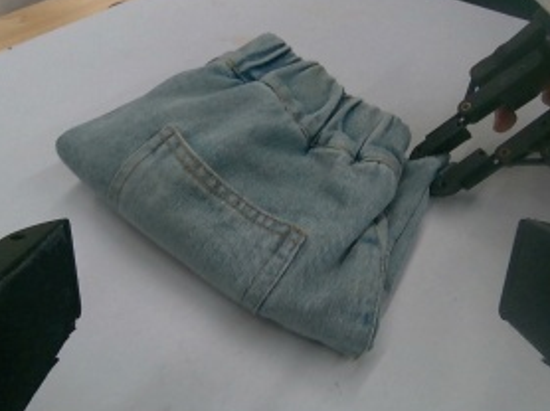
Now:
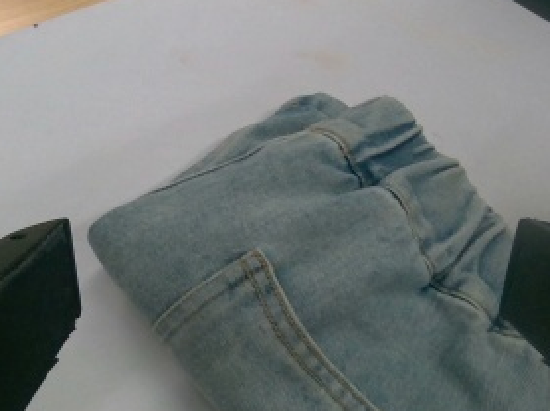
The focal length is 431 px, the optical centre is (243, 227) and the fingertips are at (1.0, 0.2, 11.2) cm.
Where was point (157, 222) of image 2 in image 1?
[101, 125]
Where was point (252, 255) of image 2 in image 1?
[165, 129]
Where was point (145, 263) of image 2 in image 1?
[95, 151]
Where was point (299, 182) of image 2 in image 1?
[199, 88]
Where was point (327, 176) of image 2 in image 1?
[219, 82]
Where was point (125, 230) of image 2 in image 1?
[80, 135]
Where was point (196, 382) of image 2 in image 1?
[140, 224]
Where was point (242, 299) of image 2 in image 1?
[161, 154]
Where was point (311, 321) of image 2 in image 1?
[210, 161]
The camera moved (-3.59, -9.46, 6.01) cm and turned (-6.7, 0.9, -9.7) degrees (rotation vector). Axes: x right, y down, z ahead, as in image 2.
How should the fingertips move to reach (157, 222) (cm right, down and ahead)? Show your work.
Same point in image 1: (101, 125)
Lens distortion: small
With the camera's turn undone = (101, 125) rotated by (6.7, -0.9, 9.7) degrees = (112, 45)
Shift in y = 45 - 222 = -177 px
Pixels from centre = 45 - 227 = -182 px
Depth = (focal length * move down - pixels from centre * move ahead) / shift = (431 * (-9.46) - (-182) * 6.01) / (-177) = (-4077.26 - (-1093.82)) / (-177) = -2983.44 / (-177) = 16.9 cm
Right of the camera = (x - centre x) * depth / focal length = (157 - 243) * 16.9 / 431 = -3.4 cm
Down from the camera = (y - centre y) * depth / focal length = (222 - 227) * 16.9 / 431 = -0.2 cm
Offset = (right, down, depth) - fingertips = (-3.4, -0.2, 16.9) - (1.0, 0.2, 11.2) = (-4.4, -0.4, 5.7) cm
Would closing now pinch that exact spot? no
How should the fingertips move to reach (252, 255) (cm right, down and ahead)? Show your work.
Same point in image 1: (165, 129)
Lens distortion: small
With the camera's turn undone = (165, 129) rotated by (6.7, -0.9, 9.7) degrees = (178, 61)
Shift in y = 61 - 255 = -194 px
Pixels from centre = 61 - 227 = -166 px
Depth = (focal length * move down - pixels from centre * move ahead) / shift = (431 * (-9.46) - (-166) * 6.01) / (-194) = (-4077.26 - (-997.66)) / (-194) = -3079.6 / (-194) = 15.9 cm
Right of the camera = (x - centre x) * depth / focal length = (252 - 243) * 15.9 / 431 = 0.3 cm
Down from the camera = (y - centre y) * depth / focal length = (255 - 227) * 15.9 / 431 = 1.0 cm
Offset = (right, down, depth) - fingertips = (0.3, 1.0, 15.9) - (1.0, 0.2, 11.2) = (-0.7, 0.8, 4.7) cm
Would closing now pinch that exact spot? no
